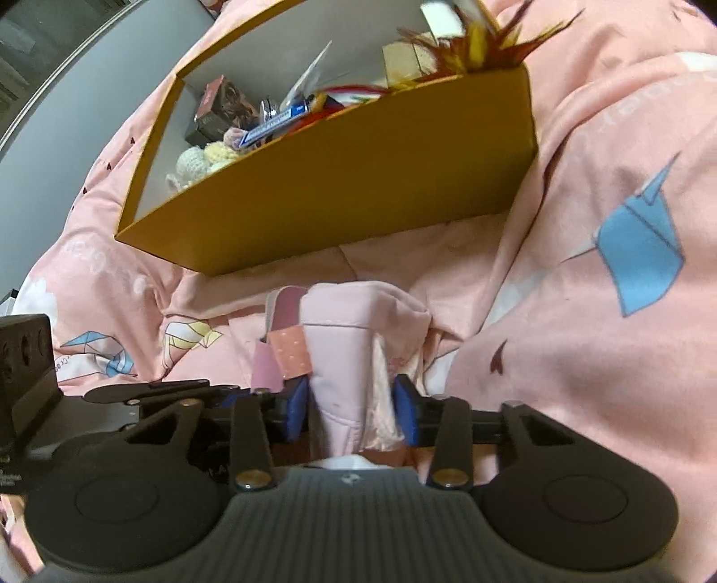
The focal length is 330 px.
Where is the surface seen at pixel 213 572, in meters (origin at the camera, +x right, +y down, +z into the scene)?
(-0.020, 0.038, 0.033)

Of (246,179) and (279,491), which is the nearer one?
(279,491)

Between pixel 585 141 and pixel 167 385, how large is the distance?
0.279 m

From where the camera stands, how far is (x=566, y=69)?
0.160 m

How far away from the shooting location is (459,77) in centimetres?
10.7

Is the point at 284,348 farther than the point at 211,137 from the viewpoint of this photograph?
No

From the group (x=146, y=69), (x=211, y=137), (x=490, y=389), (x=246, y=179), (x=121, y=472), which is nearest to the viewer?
(x=121, y=472)

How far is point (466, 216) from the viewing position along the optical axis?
0.212 meters

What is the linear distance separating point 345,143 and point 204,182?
0.276 feet

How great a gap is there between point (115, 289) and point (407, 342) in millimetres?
294

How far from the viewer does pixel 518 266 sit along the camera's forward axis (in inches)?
6.38

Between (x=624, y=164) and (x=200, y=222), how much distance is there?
9.65 inches

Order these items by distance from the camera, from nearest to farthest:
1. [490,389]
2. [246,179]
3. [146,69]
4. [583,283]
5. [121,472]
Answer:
[121,472] < [583,283] < [490,389] < [246,179] < [146,69]

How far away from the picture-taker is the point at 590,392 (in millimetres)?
87

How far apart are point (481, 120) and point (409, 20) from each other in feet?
0.725

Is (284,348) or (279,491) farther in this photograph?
(284,348)

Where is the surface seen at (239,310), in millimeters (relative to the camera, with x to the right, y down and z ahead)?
(-98, 7, 279)

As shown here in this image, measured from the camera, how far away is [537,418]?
77 mm

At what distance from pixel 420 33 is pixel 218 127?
22.2 centimetres

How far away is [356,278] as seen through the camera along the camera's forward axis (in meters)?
0.251

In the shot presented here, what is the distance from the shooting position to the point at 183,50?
4.537 feet

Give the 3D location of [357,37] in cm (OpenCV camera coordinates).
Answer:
(0.4, -26.5, 26.1)

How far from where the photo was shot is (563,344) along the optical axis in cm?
10.3
